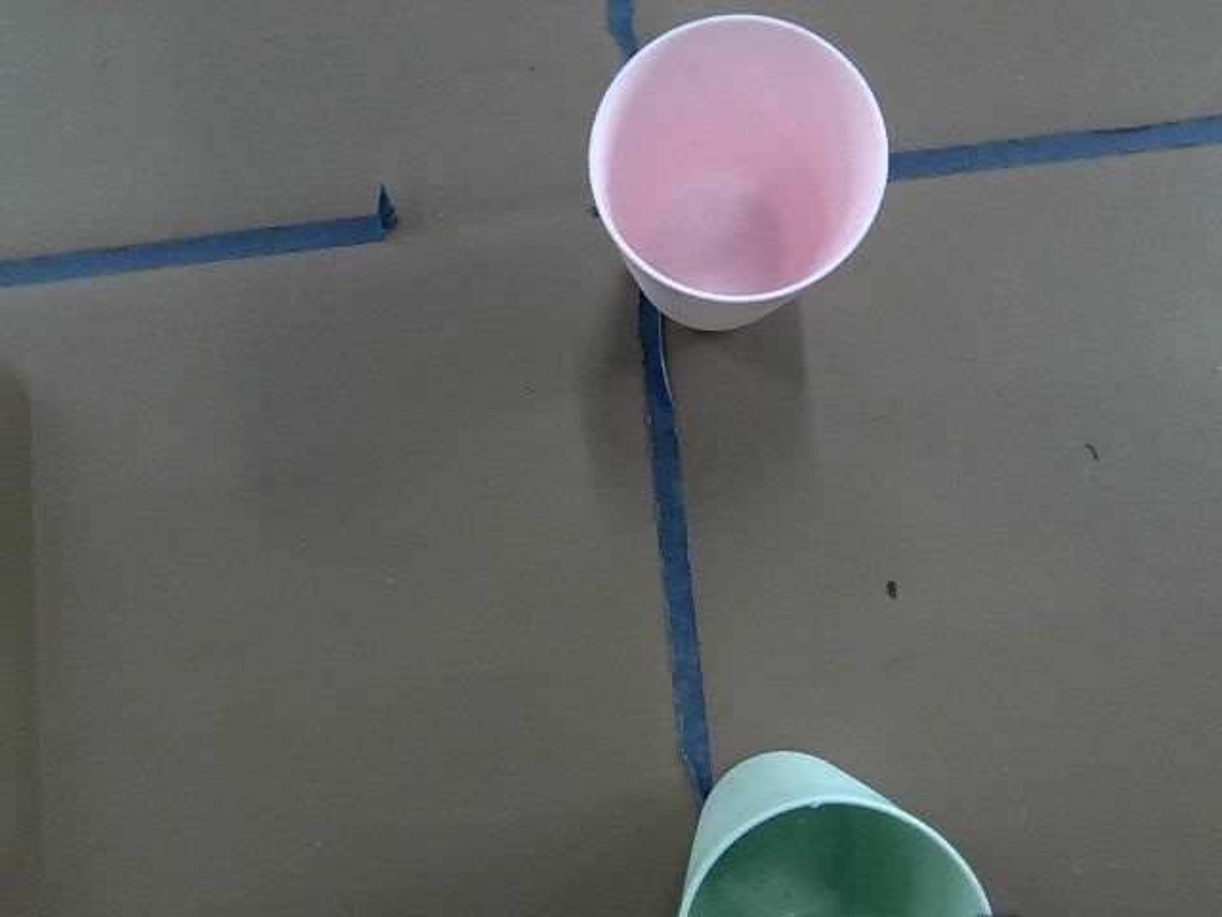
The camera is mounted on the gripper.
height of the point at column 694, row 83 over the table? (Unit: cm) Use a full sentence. Relative to the table, the height of the point at column 694, row 83 is 6.2 cm.
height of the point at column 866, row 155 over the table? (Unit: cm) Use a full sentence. Measured up from the table, the point at column 866, row 155 is at 7.5 cm.
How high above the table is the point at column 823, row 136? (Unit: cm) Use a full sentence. The point at column 823, row 136 is 5.7 cm above the table.
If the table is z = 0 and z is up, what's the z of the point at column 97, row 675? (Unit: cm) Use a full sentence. Relative to the table, the height of the point at column 97, row 675 is 0.0 cm.
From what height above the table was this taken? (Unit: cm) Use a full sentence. The lens's height over the table is 30.5 cm.
